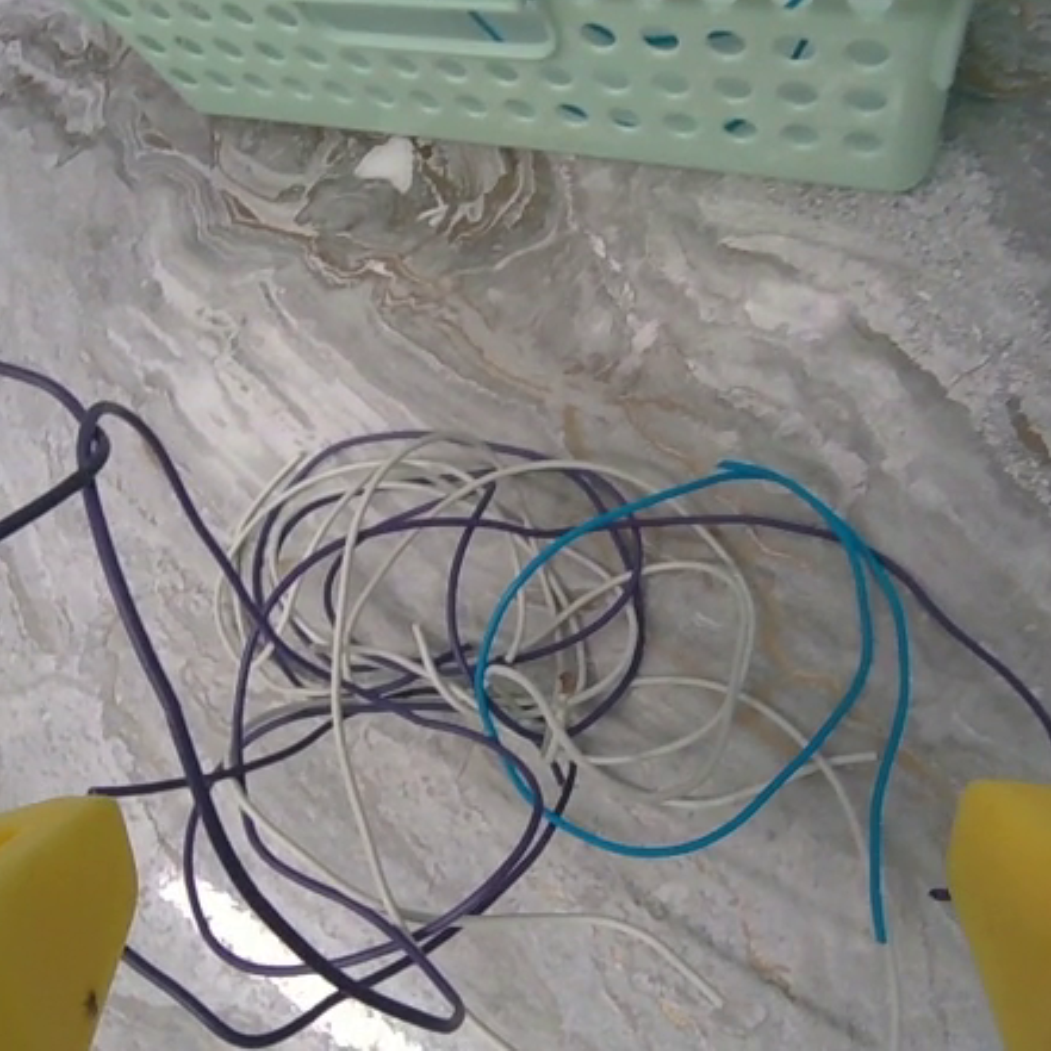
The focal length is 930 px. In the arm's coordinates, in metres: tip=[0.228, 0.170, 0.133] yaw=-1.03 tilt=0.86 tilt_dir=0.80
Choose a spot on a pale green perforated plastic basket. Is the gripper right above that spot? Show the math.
Pale green perforated plastic basket: pixel (480, 86)
Going straight down, the gripper lands at: (697, 843)
Gap right in the image ≈ -0.036 m
Gap up in the image ≈ 0.184 m
Image right, in the arm's axes = (cos(yaw), sin(yaw)) = (cos(-1.03), sin(-1.03)) = (0.515, -0.857)
Image up, in the arm's axes = (-sin(yaw), cos(yaw)) = (0.857, 0.515)
Move = gap right × image right + gap up × image up = -0.036 × (0.515, -0.857) + 0.184 × (0.857, 0.515) = (0.139, 0.126) m
New position = tip + move = (0.228, 0.170) + (0.139, 0.126) = (0.367, 0.296) m
Distance to move = √(0.139² + 0.126²) = 0.188 m
Lined up (within 0.02 m)? 0.188 ≥ 0.02, so no
